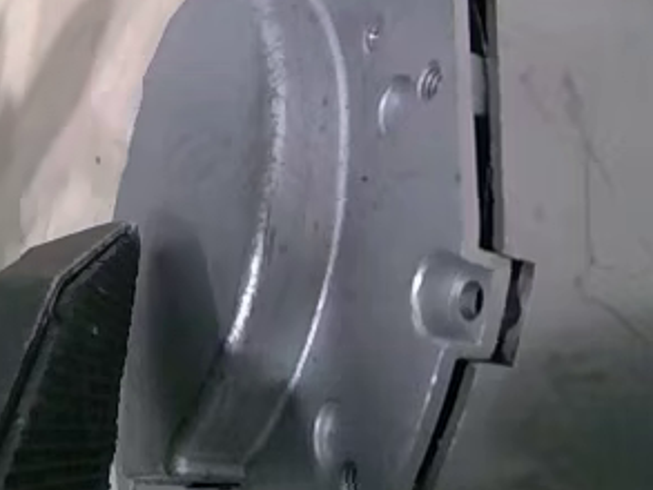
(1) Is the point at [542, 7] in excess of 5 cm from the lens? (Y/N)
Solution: Y.
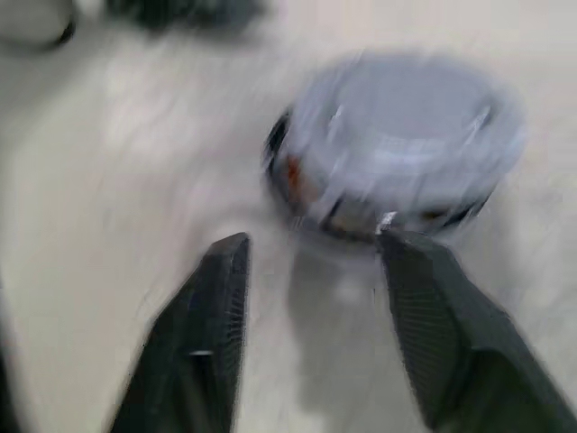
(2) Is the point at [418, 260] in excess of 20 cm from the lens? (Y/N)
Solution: N.
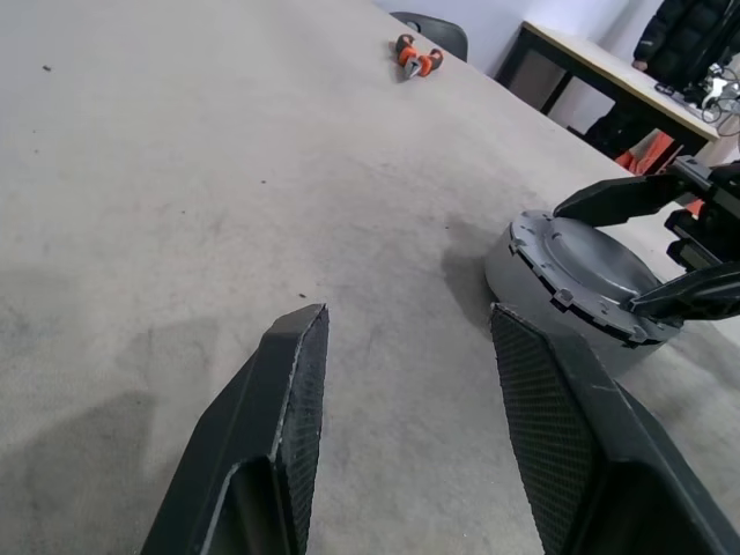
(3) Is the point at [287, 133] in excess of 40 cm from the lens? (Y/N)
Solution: N.
